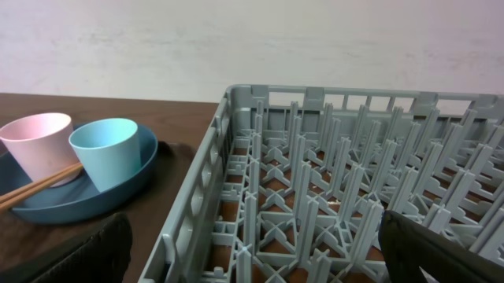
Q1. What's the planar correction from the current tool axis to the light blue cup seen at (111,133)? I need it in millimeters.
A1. left: 184, then down: 60

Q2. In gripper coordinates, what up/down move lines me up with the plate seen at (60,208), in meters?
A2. down: 0.105

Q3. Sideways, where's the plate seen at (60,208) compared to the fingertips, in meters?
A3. left: 0.200

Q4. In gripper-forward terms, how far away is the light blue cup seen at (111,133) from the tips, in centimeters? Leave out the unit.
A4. 23.7

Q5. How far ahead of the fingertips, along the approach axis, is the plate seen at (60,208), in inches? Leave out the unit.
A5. 5.5

